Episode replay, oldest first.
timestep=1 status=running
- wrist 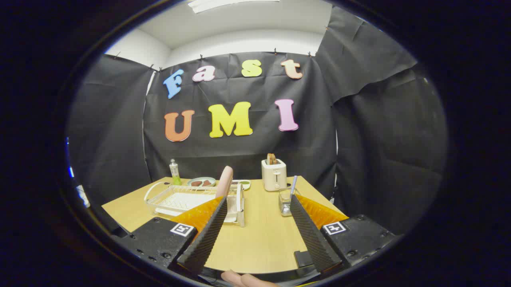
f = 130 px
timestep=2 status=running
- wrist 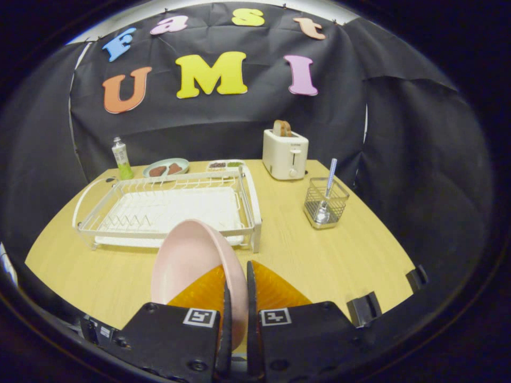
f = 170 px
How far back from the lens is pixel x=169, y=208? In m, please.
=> 0.440 meters, roughly.
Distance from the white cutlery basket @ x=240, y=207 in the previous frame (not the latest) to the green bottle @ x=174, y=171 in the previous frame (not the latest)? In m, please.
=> It's about 0.618 meters.
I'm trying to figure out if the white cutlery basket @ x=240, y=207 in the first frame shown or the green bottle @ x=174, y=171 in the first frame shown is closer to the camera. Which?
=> It's the white cutlery basket.
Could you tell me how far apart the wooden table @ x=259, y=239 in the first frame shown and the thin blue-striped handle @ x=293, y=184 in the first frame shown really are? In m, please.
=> Around 0.303 meters, point to point.
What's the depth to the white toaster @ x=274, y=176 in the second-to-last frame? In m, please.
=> Looks like 0.679 meters.
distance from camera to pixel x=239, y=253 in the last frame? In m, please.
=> That's 0.327 meters.
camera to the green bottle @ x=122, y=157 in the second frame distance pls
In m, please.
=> Maybe 0.530 meters.
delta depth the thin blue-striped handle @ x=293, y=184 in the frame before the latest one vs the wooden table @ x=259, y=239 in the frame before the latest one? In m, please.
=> 0.230 meters, approximately.
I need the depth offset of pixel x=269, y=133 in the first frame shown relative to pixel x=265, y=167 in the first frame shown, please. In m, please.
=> by 0.329 meters
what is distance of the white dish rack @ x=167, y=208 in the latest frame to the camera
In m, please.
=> Approximately 0.439 meters.
